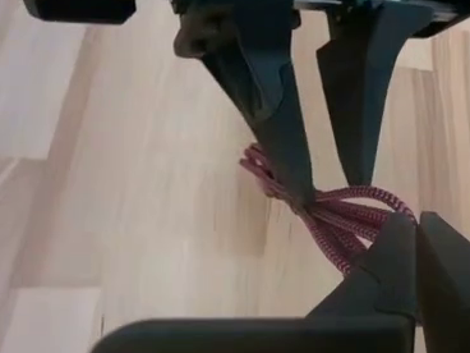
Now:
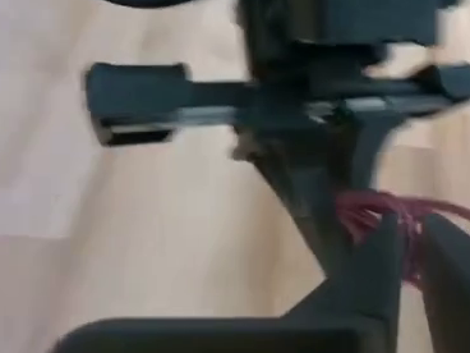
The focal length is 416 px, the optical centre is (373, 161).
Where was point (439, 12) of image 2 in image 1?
moved
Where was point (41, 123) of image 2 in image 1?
[8, 39]
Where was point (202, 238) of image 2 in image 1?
[190, 160]
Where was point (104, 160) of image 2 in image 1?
[81, 80]
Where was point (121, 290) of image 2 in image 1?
[110, 212]
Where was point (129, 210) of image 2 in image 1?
[112, 131]
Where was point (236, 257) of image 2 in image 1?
[227, 179]
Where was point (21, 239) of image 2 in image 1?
out of view
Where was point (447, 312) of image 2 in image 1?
on the gripper
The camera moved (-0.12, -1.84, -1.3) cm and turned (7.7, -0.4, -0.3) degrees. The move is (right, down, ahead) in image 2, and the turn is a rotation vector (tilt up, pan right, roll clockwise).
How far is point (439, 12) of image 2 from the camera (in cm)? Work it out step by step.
Same point in image 1: it moved, so can't triangulate
Depth by eye ≈ 14.9 cm
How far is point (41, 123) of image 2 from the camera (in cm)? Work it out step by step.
Same point in image 1: (8, 39)
Lens distortion: too large to triangulate
Depth by eye ≈ 31.0 cm
